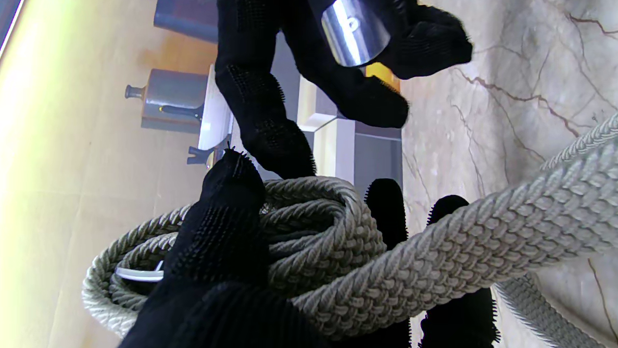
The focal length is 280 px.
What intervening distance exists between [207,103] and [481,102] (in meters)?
0.38

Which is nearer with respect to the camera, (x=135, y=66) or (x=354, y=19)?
(x=354, y=19)

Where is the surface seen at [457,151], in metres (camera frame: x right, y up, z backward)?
(0.162, 0.024, -0.311)

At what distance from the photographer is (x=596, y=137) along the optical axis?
0.16 meters

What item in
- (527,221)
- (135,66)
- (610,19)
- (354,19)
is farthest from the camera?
(135,66)

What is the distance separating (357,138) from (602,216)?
431 mm

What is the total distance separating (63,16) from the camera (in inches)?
18.19

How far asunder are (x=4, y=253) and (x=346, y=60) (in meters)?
0.50

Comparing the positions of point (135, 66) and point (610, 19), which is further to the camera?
point (135, 66)

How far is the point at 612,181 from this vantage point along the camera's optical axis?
6.2 centimetres

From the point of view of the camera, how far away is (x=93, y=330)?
350mm

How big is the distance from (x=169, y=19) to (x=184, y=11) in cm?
2.9

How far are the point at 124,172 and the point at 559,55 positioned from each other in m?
0.49

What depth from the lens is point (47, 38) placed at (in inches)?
17.58

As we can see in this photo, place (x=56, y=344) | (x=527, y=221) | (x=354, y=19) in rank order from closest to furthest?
(x=527, y=221), (x=354, y=19), (x=56, y=344)

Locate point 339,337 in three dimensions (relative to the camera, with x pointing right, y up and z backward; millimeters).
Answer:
(8, -42, -71)

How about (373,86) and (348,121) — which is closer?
(373,86)

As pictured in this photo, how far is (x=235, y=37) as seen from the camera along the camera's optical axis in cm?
12.2

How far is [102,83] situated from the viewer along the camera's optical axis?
43.9 centimetres

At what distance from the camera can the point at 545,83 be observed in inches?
7.83

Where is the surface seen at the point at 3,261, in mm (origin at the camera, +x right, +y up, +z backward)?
(-398, -113, -355)

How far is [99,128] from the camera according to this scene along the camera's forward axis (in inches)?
16.52

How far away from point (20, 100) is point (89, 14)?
175 mm
